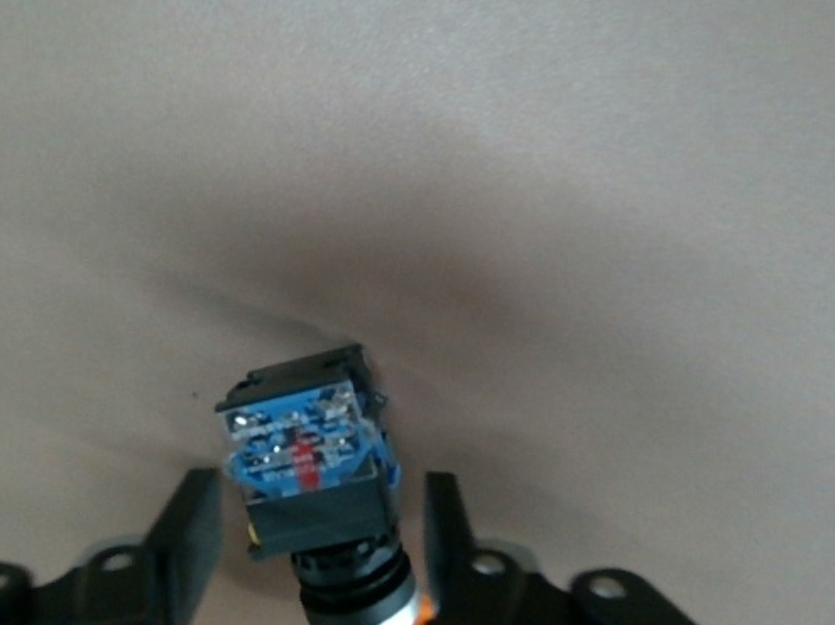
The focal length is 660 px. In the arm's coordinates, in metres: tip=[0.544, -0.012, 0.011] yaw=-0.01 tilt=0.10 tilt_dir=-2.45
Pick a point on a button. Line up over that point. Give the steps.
Button: at (315, 461)
Where the gripper would land: (324, 509)
Offset right in the picture ~ 0.001 m
Offset up in the picture ~ 0.022 m
Picture right, in the arm's axes = (cos(yaw), sin(yaw)) = (cos(-0.01), sin(-0.01)) = (1.000, -0.010)
Picture up, in the arm's axes = (-sin(yaw), cos(yaw)) = (0.010, 1.000)
Move = offset right * picture right + offset up * picture up = 0.001 * (1.000, -0.010) + 0.022 * (0.010, 1.000) = (0.001, 0.022) m
New position = tip + move = (0.544, -0.012) + (0.001, 0.022) = (0.545, 0.010) m
Distance to move = sqrt(0.001**2 + 0.022**2) = 0.022 m
Already lined up (within 0.02 m)? 0.022 >= 0.02, so no
